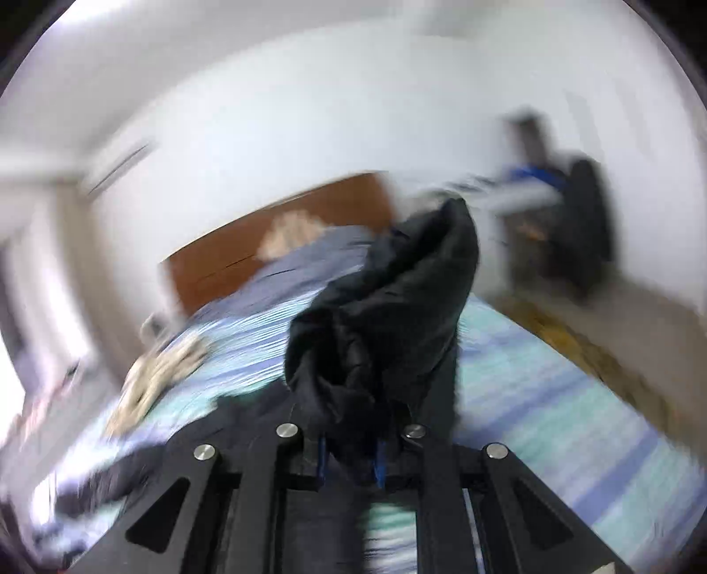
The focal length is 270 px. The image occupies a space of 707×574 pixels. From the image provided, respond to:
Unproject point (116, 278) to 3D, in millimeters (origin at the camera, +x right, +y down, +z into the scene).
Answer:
(-2150, -237, 1822)

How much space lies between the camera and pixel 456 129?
173.5 centimetres

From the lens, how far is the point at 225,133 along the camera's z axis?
5.202 ft

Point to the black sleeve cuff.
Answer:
(389, 305)

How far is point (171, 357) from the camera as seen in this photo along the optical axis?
95.8 centimetres

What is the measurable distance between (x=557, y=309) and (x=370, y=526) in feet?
5.515

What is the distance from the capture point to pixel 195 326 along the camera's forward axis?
5.109 feet

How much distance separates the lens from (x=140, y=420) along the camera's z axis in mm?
641

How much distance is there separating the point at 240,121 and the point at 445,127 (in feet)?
5.201

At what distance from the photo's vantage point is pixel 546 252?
1.329m

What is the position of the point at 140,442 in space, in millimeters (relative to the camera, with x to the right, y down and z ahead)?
(-593, 392, 524)

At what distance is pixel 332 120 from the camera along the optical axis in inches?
64.94

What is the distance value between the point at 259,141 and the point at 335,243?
1010 mm

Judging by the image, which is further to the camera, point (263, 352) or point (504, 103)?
point (504, 103)

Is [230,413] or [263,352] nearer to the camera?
[230,413]

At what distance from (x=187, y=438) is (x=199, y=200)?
182.2cm

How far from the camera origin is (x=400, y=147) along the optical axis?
5.788ft

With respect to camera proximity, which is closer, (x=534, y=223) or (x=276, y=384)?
(x=276, y=384)
